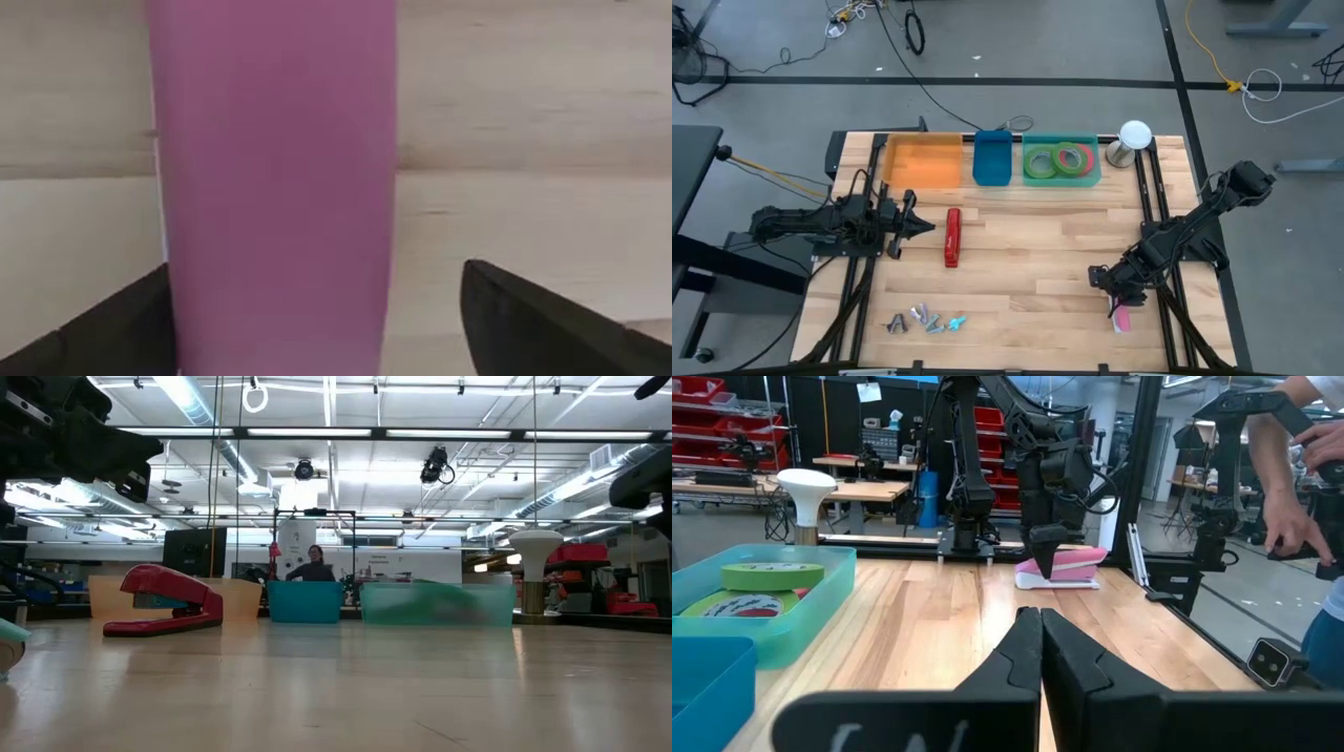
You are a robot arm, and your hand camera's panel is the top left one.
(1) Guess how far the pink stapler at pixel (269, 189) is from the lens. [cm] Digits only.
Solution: 7.6
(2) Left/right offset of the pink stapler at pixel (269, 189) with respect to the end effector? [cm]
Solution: left by 1.2
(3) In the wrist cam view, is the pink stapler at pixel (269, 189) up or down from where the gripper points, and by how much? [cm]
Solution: up by 2.9
